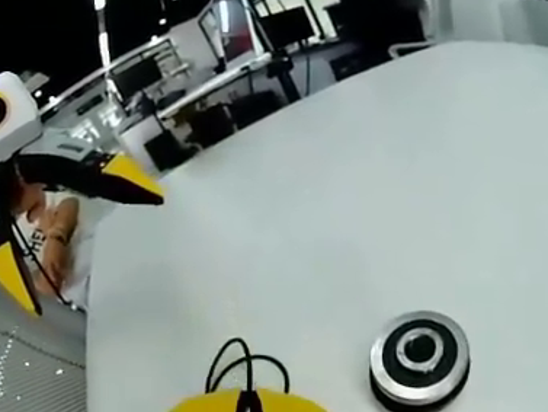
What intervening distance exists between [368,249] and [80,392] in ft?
0.771

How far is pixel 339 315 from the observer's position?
0.154m

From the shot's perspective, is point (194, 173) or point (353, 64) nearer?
point (194, 173)

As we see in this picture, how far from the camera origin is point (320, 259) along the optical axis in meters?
0.197

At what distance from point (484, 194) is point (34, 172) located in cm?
34.0

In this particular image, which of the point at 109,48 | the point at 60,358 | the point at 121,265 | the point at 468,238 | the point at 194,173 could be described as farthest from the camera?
the point at 109,48

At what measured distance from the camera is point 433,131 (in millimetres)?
296

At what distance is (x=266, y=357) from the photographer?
0.146 metres

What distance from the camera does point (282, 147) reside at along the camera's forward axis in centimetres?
41.3

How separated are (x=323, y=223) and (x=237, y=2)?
0.575 meters

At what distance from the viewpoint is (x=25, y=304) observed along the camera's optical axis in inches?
4.24

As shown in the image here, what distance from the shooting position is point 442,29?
1.351 meters

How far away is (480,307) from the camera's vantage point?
12.1cm

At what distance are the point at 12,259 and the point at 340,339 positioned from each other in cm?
17.6

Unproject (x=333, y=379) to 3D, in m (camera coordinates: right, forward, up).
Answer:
(0.029, 0.123, -0.078)

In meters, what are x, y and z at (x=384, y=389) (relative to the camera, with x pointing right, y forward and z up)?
(0.043, 0.096, -0.067)

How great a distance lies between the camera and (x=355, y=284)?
6.60 inches

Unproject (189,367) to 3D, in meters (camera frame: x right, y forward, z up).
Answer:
(-0.048, 0.156, -0.093)

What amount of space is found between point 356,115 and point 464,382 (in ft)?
1.283

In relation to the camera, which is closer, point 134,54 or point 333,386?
point 333,386

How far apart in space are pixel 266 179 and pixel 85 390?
0.275m

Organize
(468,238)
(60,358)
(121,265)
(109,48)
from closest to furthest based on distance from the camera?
(468,238) → (60,358) → (121,265) → (109,48)

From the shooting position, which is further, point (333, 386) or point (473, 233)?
point (473, 233)
